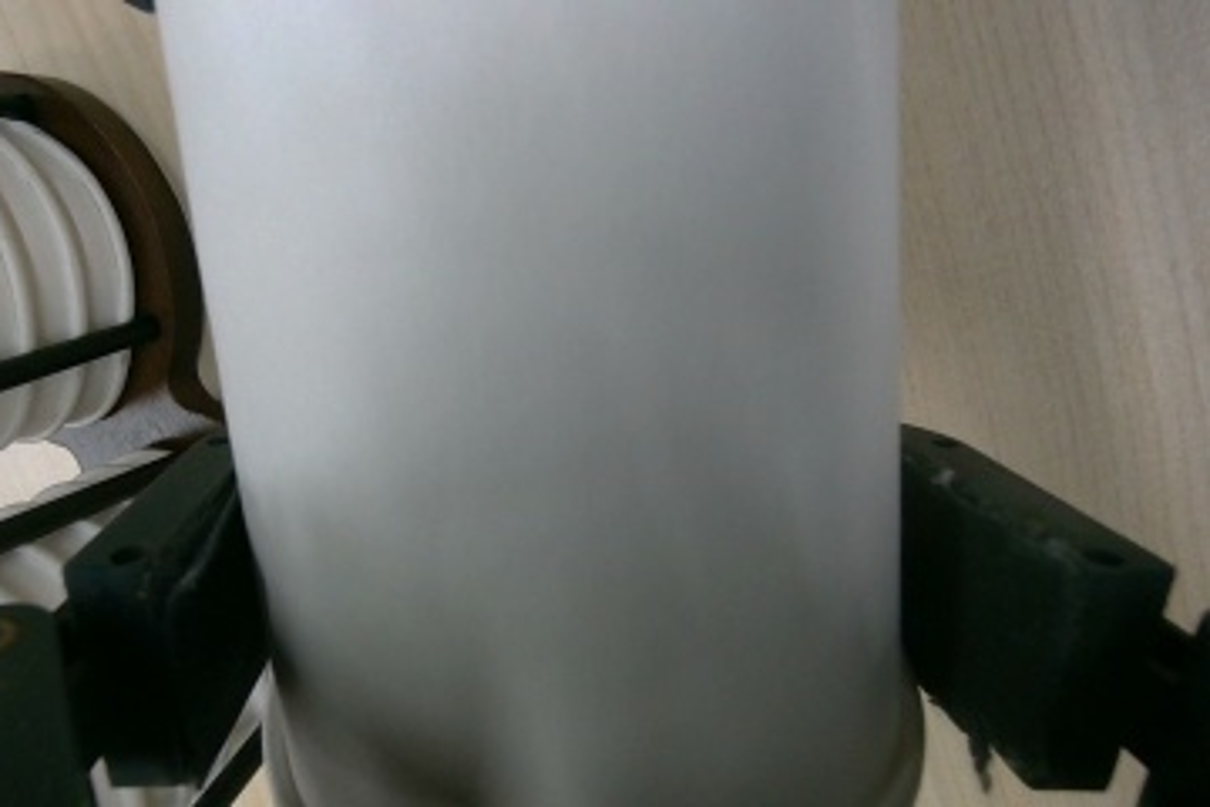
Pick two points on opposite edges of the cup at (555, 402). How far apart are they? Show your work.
True size ≈ 6.0 cm
Endpoints: (231, 414), (896, 390)
Apparent size = sqrt((896 - 231)^2 + (414 - 390)^2) = 665 px
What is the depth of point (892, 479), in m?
0.069
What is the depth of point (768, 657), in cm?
6.3
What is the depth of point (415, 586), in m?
0.061
